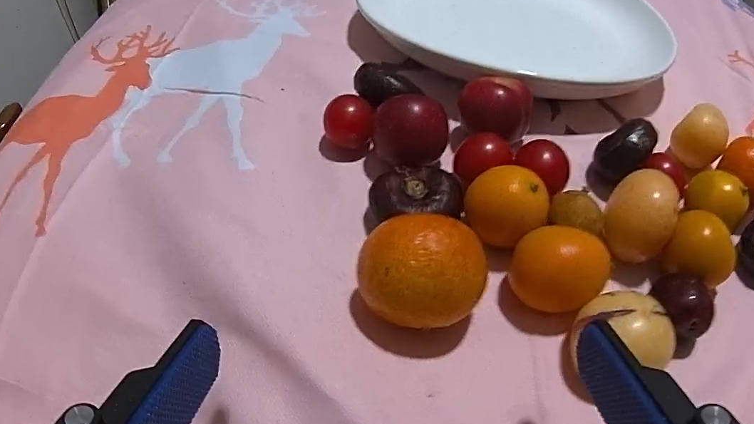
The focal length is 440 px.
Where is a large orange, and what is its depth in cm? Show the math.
Location: (421, 269)
Edges: (357, 271), (487, 271)
Span in the image = 487 - 357 = 130 px
Real span ≈ 4.5 cm
Depth = focal length * real span / span in the image = 440 * 4.5 / 130 = 15.2 cm
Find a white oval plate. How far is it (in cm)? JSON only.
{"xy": [468, 11], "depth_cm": 34.2}
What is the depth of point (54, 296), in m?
0.161
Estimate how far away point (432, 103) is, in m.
0.211
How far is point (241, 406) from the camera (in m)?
0.135
